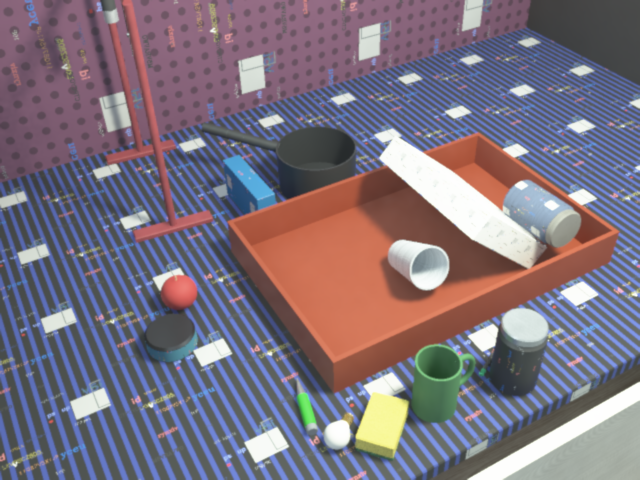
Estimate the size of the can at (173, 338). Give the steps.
True size ≈ 8.6 cm
Endpoints: (144, 338), (196, 338)
Size in the image = 196 - 144 = 52 px
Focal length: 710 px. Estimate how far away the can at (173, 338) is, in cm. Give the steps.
Distance = focal length · true size / size in the image = 710 · 8.6 / 52 = 117.4 cm
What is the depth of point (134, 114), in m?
1.598
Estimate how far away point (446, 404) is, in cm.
105.5
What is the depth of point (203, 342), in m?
1.219
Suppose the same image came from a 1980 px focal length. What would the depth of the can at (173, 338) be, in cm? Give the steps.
Distance = focal length · true size / size in the image = 1980 · 8.6 / 52 = 327.5 cm
